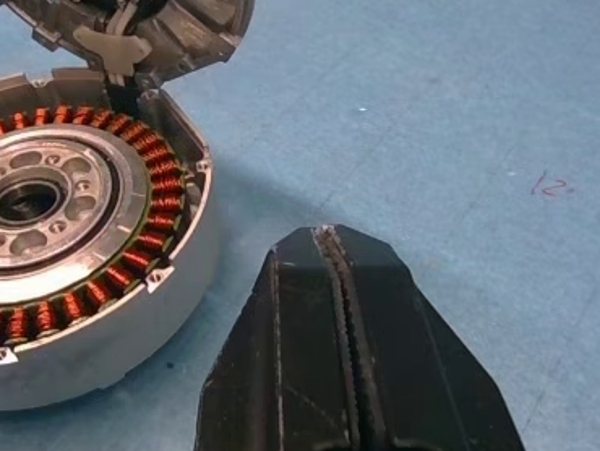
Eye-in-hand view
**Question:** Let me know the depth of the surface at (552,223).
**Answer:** about 193 millimeters

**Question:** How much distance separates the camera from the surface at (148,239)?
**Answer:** about 156 millimeters

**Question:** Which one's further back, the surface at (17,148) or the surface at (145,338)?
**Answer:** the surface at (17,148)

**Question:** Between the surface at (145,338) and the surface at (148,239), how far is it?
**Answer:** about 24 millimeters

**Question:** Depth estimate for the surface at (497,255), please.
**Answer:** about 186 millimeters

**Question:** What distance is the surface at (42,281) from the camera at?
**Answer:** about 146 millimeters

